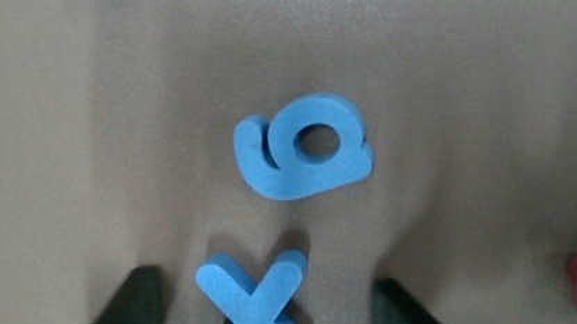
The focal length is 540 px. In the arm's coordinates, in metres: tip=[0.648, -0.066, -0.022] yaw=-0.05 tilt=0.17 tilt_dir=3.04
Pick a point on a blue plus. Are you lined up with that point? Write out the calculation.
Blue plus: pixel (255, 305)
Where the gripper would land: (267, 287)
Error right in the image: about 0.002 m
Error up in the image: about 0.007 m, ignoring height (the point only appears below the landing spot because of the viewpoint)
Image right, in the arm's axes = (cos(yaw), sin(yaw)) = (cos(-0.05), sin(-0.05)) = (0.999, -0.050)
Image up, in the arm's axes = (-sin(yaw), cos(yaw)) = (0.050, 0.999)
Move = error right * image right + error up * image up = 0.002 * (0.999, -0.050) + 0.007 * (0.050, 0.999) = (0.002, 0.007) m
Target = tip + move = (0.648, -0.066) + (0.002, 0.007) = (0.650, -0.059) m
Distance to move = sqrt(0.002^2 + 0.007^2) = 0.007 m
Lined up (within 0.02 m)? 0.007 < 0.02, so yes
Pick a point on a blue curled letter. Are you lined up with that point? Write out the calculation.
Blue curled letter: pixel (280, 171)
Where the gripper would land: (267, 287)
Error right in the image: about 0.009 m
Error up in the image: about 0.042 m
Image right, in the arm's axes = (cos(yaw), sin(yaw)) = (cos(-0.05), sin(-0.05)) = (0.999, -0.050)
Image up, in the arm's axes = (-sin(yaw), cos(yaw)) = (0.050, 0.999)
Move = error right * image right + error up * image up = 0.009 * (0.999, -0.050) + 0.042 * (0.050, 0.999) = (0.011, 0.042) m
Target = tip + move = (0.648, -0.066) + (0.011, 0.042) = (0.659, -0.024) m
Distance to move = sqrt(0.011^2 + 0.042^2) = 0.043 m
Lined up (within 0.02 m)? 0.043 >= 0.02, so no
